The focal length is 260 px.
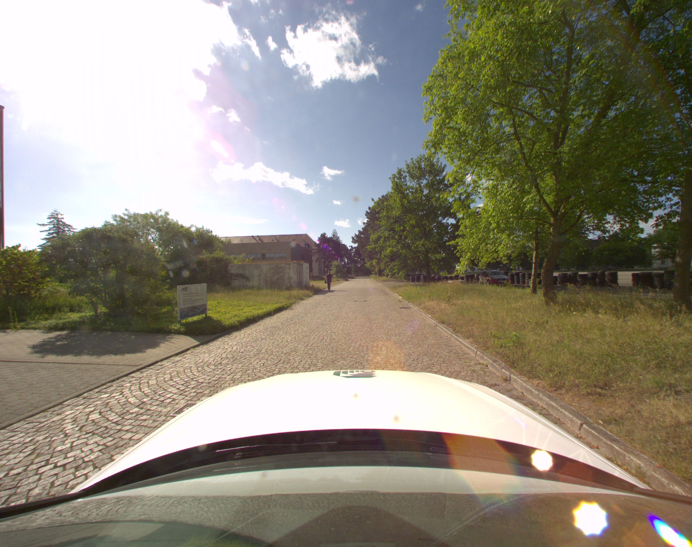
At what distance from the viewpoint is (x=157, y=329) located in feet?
23.1

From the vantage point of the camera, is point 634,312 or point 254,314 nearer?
point 634,312

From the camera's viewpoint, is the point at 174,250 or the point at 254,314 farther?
the point at 174,250

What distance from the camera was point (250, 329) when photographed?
7.71 m

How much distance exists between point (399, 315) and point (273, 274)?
15.1m

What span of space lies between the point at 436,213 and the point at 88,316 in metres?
20.7

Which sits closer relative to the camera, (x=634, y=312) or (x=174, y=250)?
(x=634, y=312)

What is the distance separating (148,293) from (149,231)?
15.3 meters

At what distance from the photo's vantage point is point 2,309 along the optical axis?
816 centimetres

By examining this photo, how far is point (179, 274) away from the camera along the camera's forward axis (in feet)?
71.4

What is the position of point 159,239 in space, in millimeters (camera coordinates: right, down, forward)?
(-15223, -2518, 20613)

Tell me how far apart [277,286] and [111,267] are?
43.3 feet

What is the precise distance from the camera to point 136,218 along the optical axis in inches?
847

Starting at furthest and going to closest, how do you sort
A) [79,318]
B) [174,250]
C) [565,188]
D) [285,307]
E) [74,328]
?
[174,250], [285,307], [79,318], [74,328], [565,188]

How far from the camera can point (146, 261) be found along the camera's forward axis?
9.61 metres

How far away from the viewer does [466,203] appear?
318 inches

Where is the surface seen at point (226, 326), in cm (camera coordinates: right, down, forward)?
(-358, 156, 747)

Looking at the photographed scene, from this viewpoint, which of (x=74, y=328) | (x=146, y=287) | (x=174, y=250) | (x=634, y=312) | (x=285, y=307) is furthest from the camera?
(x=174, y=250)

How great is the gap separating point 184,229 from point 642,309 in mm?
28132

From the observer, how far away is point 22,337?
6018mm

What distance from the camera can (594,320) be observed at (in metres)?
5.28

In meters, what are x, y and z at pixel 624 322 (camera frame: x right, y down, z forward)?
(5.30, 0.96, 5.01)

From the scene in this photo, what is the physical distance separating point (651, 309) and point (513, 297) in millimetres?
5002
